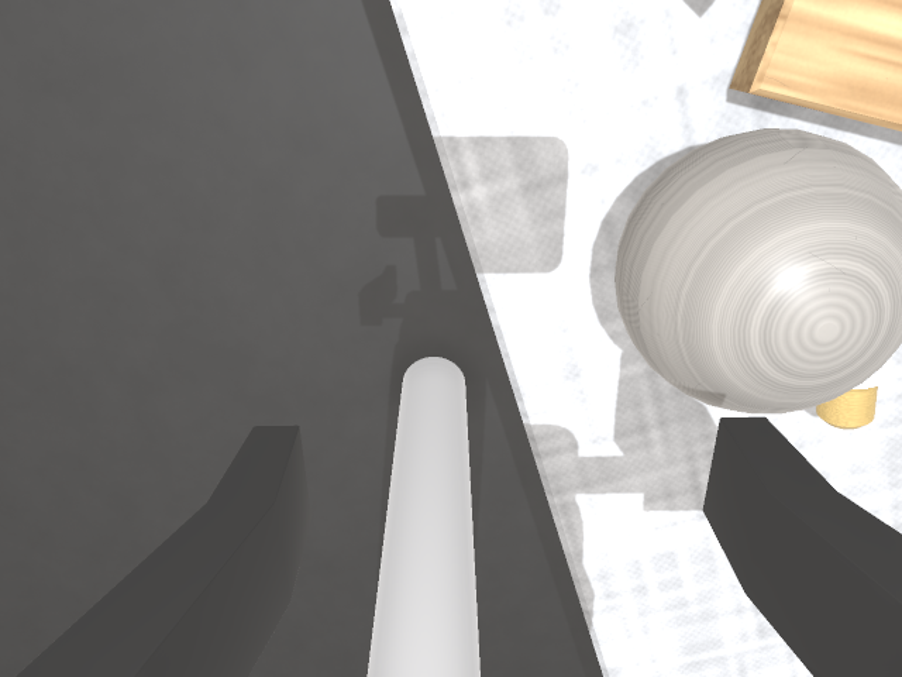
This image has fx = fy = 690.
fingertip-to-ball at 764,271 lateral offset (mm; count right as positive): 42
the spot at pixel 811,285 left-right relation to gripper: right
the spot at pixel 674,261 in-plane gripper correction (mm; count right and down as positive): [30, -29]
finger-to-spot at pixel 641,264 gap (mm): 47
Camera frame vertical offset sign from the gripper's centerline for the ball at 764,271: up
